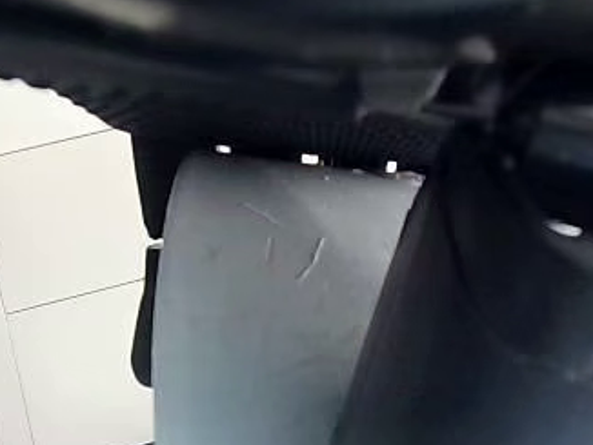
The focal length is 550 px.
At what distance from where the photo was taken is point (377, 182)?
3.94 inches

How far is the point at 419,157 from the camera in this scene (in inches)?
3.58

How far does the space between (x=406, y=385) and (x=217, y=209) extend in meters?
0.048

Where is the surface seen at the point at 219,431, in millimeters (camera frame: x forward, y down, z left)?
(90, 35, 13)

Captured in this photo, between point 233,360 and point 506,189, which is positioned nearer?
point 506,189

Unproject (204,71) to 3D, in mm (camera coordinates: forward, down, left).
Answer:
(56, -14, 9)

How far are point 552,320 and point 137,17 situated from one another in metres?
0.048

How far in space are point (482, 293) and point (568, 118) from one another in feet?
0.064

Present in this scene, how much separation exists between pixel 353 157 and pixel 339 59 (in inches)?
1.90

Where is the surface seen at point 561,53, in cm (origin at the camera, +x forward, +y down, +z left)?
(5.1, -1.6, -2.5)

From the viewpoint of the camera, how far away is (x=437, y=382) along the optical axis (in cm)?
6.1

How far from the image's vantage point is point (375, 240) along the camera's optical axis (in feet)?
0.310

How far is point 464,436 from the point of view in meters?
0.060

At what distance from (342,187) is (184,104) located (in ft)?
0.110

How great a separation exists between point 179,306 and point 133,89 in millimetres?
39

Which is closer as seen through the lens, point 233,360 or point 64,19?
point 64,19

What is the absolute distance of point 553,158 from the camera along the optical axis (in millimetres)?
56

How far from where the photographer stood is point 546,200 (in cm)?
5.8

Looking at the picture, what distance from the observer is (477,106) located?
2.24 inches

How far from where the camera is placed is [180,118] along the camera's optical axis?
0.088 m

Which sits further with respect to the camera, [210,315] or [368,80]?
[210,315]
